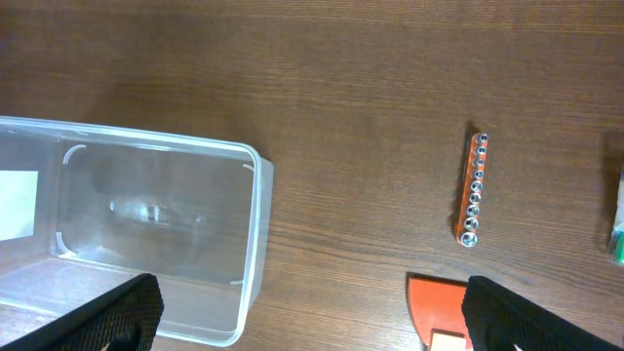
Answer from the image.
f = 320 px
<question>how far r the fingers from the container at (129, 201)
Report lengths in mm. Tell me briefly.</question>
<answer>Distance is 384 millimeters.</answer>
